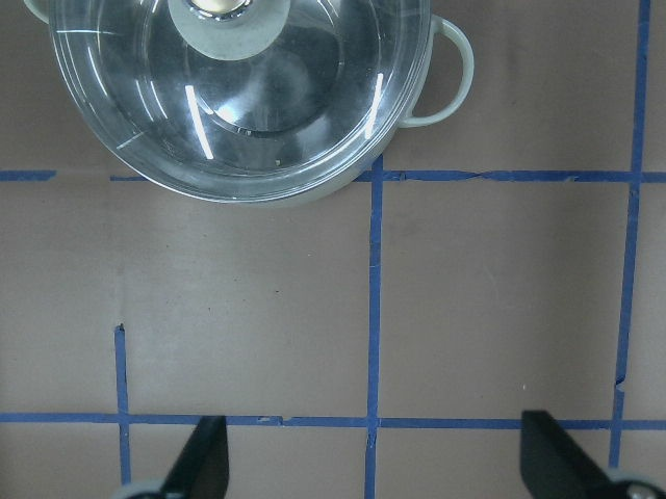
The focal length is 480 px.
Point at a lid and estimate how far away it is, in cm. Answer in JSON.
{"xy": [240, 94], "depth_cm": 41.3}
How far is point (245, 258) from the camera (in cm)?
45.4
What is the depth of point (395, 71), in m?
0.31
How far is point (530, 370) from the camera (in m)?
0.46
